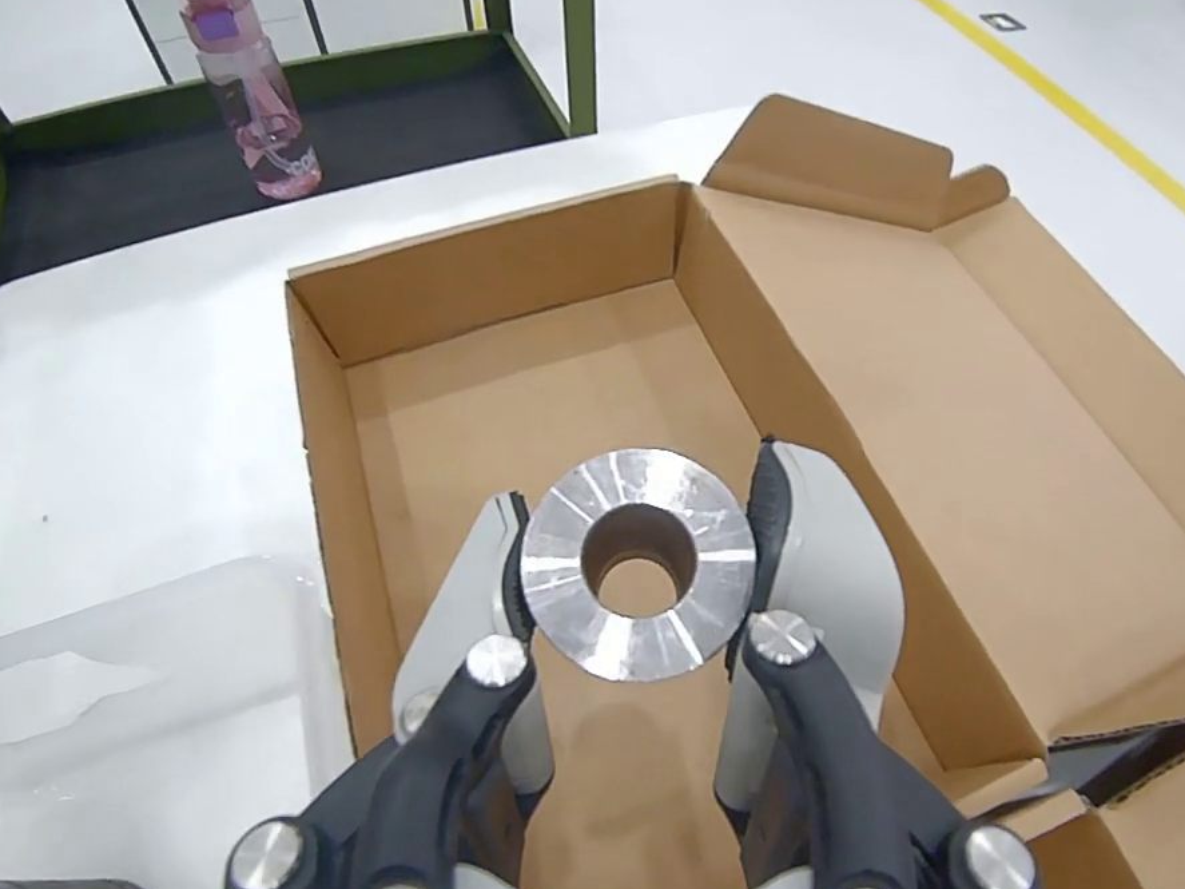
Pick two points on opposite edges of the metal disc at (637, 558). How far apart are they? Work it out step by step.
Real span ~ 4.1 cm
Edges: (632, 679), (643, 448)
Span in the image = sqrt((643 - 632)**2 + (679 - 448)**2) = 231 px
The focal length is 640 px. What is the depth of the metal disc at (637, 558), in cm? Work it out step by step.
Distance from the camera = focal length * real span / span in the image = 640 * 4.1 / 231 = 11.4 cm
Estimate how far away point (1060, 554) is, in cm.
26.4
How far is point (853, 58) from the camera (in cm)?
169.7
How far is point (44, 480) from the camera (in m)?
0.326
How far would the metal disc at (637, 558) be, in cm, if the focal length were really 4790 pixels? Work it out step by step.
Distance from the camera = focal length * real span / span in the image = 4790 * 4.1 / 231 = 85.0 cm
